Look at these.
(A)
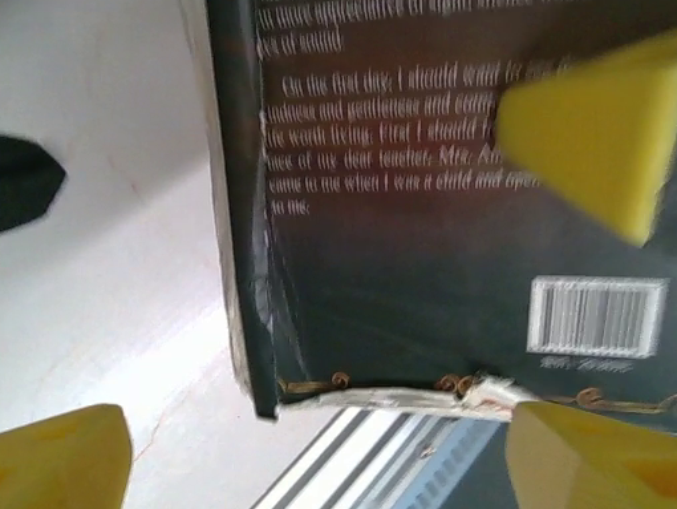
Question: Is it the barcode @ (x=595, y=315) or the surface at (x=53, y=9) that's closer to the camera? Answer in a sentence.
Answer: The barcode @ (x=595, y=315) is in front.

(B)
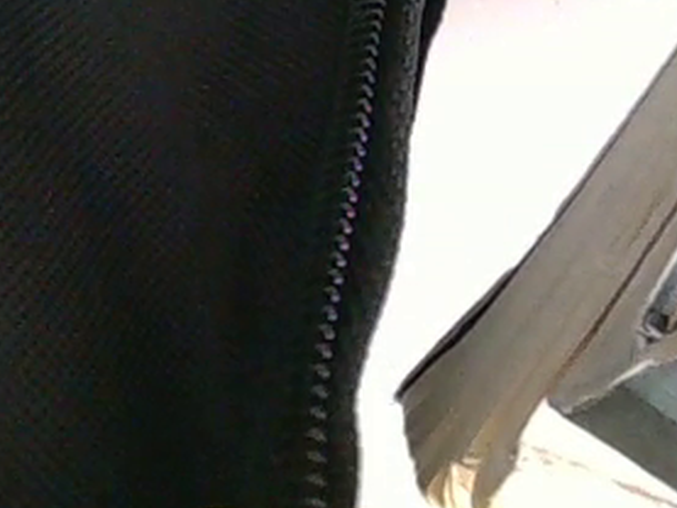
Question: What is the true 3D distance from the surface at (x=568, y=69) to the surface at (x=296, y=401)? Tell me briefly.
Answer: approx 23.8 cm

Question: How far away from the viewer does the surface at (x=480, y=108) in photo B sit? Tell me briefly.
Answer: 28.1 cm or so.

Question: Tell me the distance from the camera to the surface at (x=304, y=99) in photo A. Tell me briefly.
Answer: Estimated at 12.9 cm.

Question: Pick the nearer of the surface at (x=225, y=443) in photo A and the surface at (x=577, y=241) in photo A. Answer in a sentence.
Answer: It's the surface at (x=577, y=241) in photo A.

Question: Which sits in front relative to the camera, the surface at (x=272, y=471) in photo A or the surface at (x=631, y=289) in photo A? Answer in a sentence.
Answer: The surface at (x=631, y=289) in photo A is closest.

